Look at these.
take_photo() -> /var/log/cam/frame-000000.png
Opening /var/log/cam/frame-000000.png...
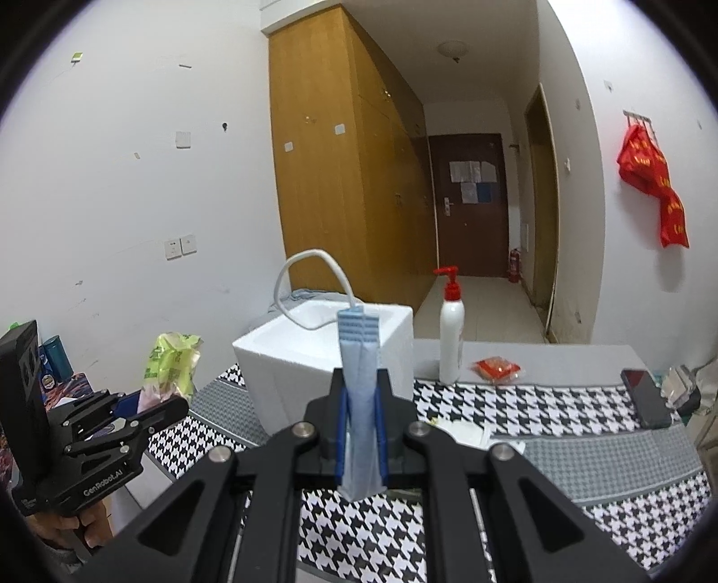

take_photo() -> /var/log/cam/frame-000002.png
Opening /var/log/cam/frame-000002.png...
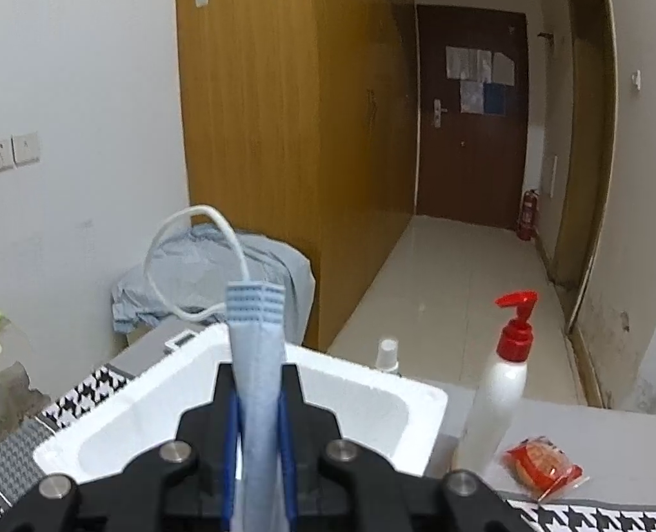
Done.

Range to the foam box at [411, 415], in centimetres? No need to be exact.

21 cm

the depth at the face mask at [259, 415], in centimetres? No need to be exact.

10 cm

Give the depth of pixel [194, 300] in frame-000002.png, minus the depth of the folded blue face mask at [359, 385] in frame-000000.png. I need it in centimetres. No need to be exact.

102 cm

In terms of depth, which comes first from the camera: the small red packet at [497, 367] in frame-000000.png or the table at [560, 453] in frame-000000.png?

the table

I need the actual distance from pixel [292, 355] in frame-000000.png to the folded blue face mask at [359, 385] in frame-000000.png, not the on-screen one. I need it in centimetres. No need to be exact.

19 cm

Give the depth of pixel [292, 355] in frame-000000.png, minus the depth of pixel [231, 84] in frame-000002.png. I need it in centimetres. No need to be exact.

-104 cm

